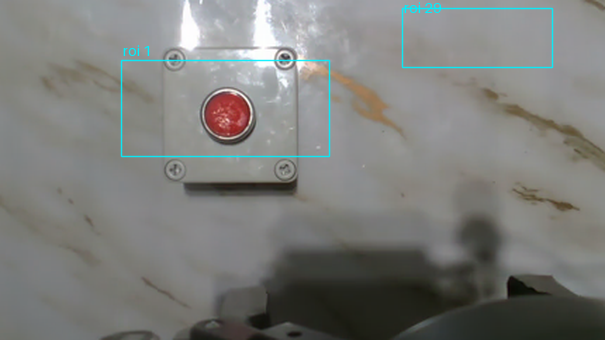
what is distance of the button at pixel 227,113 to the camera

Somewhere near 33.4 cm.

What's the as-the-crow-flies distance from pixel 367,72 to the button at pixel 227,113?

About 13.0 cm, straight-line.

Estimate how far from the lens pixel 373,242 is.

Roughly 43.3 cm.

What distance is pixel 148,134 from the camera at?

Its depth is about 42.2 cm.

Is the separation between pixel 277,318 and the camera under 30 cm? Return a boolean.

False

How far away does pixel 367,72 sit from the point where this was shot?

Approximately 42.6 cm.

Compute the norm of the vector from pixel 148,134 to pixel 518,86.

About 24.9 cm.

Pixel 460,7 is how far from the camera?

42.6 cm from the camera.

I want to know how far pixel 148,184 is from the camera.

Around 42.4 cm.

